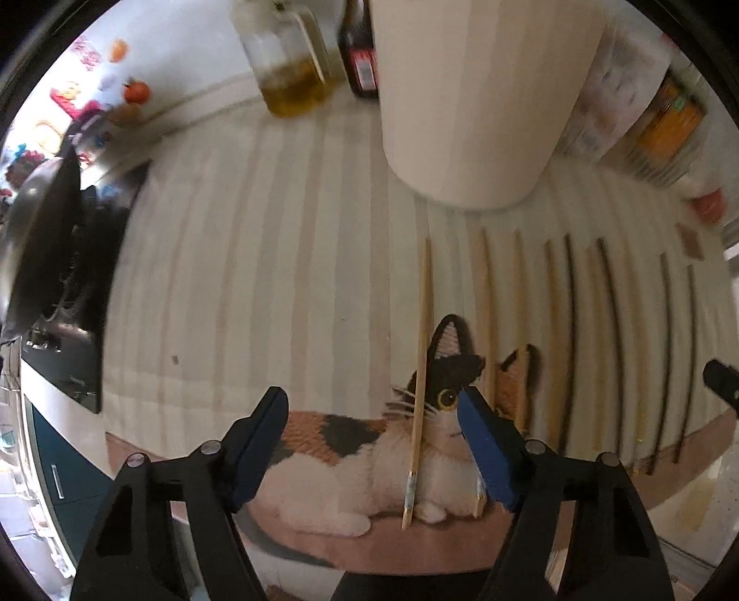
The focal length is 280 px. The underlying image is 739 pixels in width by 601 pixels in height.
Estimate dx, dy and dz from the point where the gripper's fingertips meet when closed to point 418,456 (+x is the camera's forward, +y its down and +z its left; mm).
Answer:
(75, 79, -36)

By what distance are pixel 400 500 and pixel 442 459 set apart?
2.00 inches

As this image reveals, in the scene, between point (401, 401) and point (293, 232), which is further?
point (293, 232)

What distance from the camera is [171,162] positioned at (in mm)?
326

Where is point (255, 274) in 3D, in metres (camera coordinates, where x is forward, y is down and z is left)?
(0.260, -0.040, 0.118)

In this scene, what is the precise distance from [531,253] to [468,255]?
64mm

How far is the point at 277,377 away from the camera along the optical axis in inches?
9.29

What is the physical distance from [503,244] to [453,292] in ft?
0.224

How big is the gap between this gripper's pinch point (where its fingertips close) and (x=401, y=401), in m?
0.097

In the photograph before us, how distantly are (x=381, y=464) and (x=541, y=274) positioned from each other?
21.7 cm

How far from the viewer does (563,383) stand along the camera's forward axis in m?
0.202

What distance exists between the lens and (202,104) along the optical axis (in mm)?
290

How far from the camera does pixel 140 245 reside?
29.2 cm

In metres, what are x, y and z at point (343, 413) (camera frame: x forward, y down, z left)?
(0.222, 0.081, 0.025)

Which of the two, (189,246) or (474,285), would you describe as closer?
(474,285)

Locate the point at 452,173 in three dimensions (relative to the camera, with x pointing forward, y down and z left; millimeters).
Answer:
(199, -113, -62)

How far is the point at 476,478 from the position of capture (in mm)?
194

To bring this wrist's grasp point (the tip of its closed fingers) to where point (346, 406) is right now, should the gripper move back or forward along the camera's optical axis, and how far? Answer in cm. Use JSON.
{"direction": "forward", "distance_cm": 9.3}

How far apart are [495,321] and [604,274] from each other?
5.58 inches

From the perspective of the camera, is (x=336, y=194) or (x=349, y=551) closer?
(x=349, y=551)

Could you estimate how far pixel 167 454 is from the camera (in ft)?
0.749

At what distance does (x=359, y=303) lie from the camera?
0.240 m

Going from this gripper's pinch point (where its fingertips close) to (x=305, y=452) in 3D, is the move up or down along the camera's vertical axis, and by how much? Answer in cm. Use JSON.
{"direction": "down", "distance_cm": 8.4}

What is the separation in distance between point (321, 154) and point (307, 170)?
2.8 centimetres

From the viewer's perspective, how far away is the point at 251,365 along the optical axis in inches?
9.50
